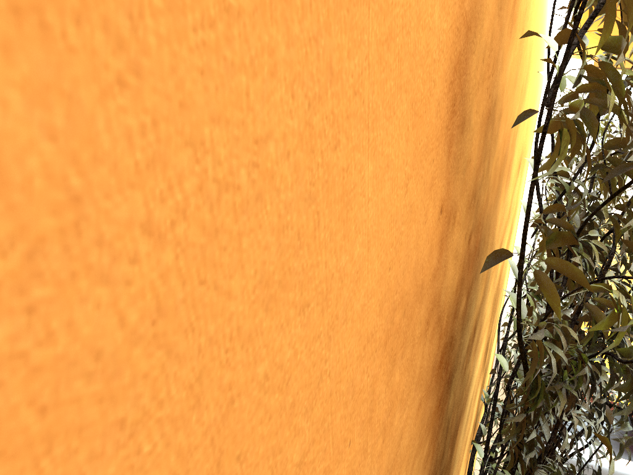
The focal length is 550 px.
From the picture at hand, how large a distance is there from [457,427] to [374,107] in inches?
56.0

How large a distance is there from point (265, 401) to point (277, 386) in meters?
0.01

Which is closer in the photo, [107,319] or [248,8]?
[107,319]

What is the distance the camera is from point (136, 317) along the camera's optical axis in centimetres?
20

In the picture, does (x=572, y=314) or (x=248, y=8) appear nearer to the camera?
(x=248, y=8)

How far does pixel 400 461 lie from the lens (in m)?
0.79

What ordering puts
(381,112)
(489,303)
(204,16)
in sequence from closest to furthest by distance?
(204,16)
(381,112)
(489,303)

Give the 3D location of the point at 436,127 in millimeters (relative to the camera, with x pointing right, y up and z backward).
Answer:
(139, 128, -637)

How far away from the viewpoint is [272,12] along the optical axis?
0.84ft

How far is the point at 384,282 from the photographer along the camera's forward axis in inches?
21.1

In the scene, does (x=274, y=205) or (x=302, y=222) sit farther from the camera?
(x=302, y=222)

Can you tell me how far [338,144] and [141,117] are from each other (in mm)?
189

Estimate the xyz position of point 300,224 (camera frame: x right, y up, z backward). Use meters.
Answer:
(-0.01, 0.01, -0.32)

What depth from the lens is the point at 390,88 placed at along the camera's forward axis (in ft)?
1.47

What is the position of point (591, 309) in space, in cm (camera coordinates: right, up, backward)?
(48, -13, -97)

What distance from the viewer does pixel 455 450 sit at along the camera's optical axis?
1681 millimetres

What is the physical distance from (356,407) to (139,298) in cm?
36

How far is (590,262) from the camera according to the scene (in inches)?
45.2

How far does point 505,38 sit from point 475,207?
0.36 meters

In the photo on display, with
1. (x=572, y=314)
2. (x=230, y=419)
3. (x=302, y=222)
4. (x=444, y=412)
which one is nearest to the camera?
(x=230, y=419)

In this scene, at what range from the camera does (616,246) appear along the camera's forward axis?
1.21 metres

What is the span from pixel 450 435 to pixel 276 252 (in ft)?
4.30

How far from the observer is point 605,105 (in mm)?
753
